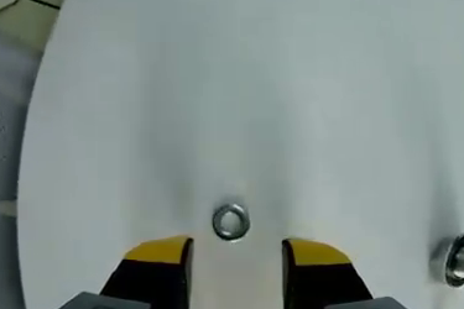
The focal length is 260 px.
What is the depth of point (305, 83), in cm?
15.2
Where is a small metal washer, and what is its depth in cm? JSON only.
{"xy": [229, 232], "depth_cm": 12.7}
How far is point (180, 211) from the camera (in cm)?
13.2
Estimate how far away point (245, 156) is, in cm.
14.0
